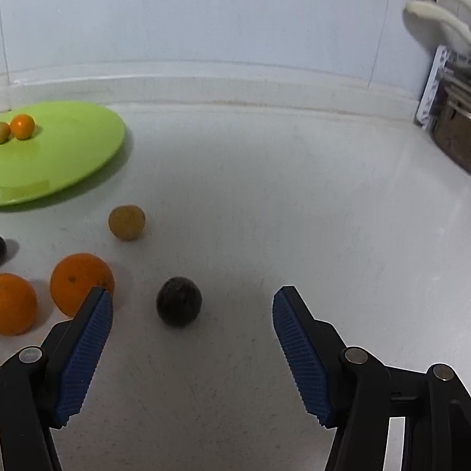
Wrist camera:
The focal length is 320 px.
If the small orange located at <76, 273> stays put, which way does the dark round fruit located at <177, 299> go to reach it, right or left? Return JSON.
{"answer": "left"}
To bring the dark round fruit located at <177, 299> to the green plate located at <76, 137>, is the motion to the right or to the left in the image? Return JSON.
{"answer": "left"}
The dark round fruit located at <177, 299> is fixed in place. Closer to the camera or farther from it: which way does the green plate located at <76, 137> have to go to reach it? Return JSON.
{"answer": "closer"}
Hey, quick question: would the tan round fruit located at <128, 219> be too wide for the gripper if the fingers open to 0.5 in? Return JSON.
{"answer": true}
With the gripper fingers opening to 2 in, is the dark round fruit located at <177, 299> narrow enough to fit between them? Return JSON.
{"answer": true}
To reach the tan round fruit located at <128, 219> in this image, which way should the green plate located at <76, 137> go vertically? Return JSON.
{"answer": "down"}
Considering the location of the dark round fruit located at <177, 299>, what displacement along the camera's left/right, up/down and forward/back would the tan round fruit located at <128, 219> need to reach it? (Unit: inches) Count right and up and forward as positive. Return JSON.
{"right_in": 1.5, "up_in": -1.7, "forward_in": -2.0}
